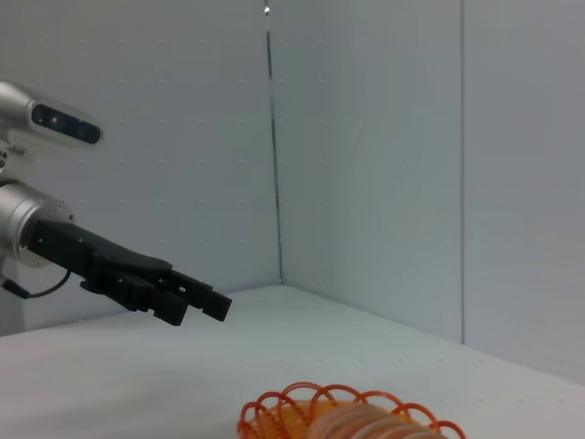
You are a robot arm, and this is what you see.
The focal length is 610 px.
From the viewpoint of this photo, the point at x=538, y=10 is 50.7 centimetres away.
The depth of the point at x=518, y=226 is 56.2 centimetres.
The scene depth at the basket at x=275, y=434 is 41.0 centimetres.
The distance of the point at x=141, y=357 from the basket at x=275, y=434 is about 30.4 centimetres.
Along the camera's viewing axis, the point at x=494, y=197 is 57.9 centimetres out.
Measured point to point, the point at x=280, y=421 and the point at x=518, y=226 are 28.8 centimetres apart.
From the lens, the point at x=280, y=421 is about 42.1 centimetres away.
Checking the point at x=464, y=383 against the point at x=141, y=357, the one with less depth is the point at x=464, y=383.
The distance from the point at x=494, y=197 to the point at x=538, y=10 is 16.5 centimetres.
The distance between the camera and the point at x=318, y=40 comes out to 80.1 centimetres.
